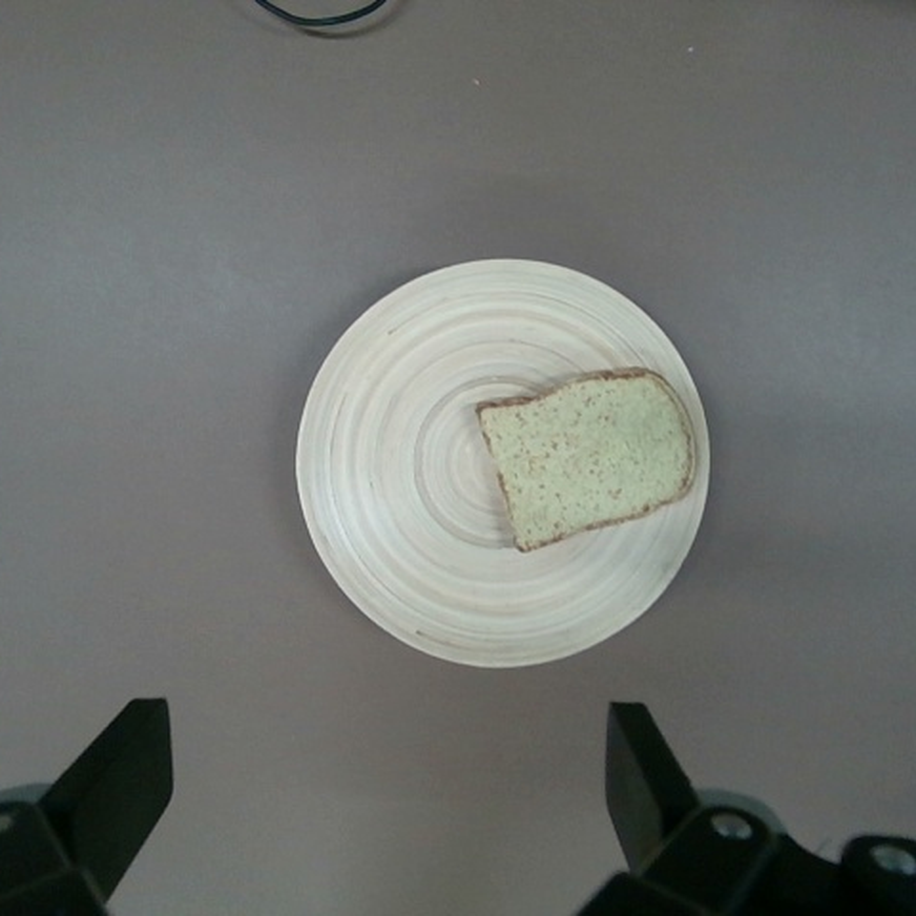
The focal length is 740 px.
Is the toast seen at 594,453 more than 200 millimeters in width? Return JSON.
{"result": false}

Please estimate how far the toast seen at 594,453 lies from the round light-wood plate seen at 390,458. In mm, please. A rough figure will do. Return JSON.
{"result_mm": 153}

